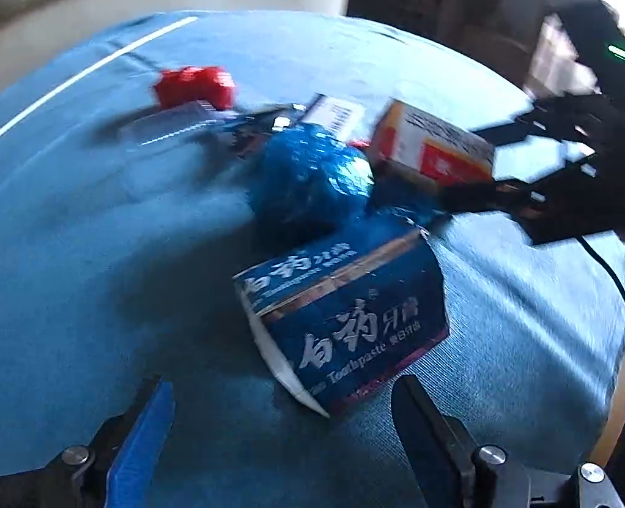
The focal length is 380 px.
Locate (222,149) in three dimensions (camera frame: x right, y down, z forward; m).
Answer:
(-0.074, -0.088, 0.300)

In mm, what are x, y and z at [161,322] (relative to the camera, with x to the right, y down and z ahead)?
(-83, 37, 194)

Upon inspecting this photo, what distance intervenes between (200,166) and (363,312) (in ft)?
0.619

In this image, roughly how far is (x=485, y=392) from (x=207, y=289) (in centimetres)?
16.9

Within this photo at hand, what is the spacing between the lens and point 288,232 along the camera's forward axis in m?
0.205

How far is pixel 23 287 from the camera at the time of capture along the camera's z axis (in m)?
0.197

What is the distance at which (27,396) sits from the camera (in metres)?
0.152

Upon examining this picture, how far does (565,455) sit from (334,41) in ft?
1.882

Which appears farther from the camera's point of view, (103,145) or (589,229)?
(103,145)

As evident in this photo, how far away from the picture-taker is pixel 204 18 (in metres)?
0.591

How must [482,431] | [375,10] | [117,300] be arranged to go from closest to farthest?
[482,431], [117,300], [375,10]

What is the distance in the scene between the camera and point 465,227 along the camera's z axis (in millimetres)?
264

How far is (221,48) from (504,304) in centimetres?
47.8

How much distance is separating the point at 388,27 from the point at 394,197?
56.5cm

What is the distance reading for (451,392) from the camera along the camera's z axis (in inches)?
7.13

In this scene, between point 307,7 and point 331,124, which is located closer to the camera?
point 331,124

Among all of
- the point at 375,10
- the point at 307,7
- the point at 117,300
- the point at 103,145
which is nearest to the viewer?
the point at 117,300

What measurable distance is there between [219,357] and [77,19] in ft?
2.221

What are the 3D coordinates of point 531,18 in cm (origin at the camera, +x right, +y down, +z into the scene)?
(131.3, -140.5, 161.2)

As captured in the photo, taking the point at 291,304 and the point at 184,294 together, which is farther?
the point at 184,294

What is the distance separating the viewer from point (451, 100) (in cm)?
40.9

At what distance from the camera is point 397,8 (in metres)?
1.762

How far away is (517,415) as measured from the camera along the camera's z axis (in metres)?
0.174
